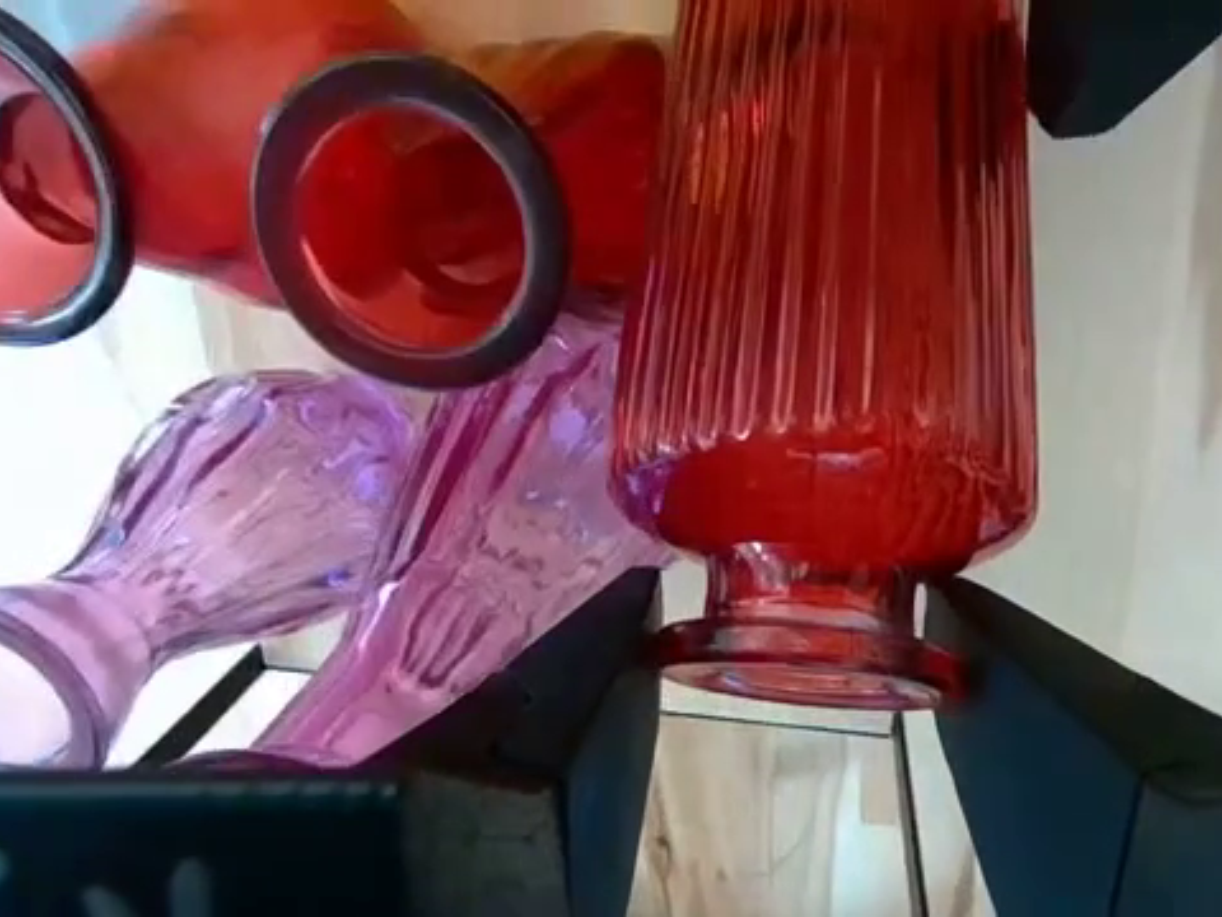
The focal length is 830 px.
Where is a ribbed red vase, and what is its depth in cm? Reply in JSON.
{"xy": [831, 281], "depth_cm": 9.1}
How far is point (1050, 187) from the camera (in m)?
0.229
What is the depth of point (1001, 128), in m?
0.106
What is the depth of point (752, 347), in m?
0.091
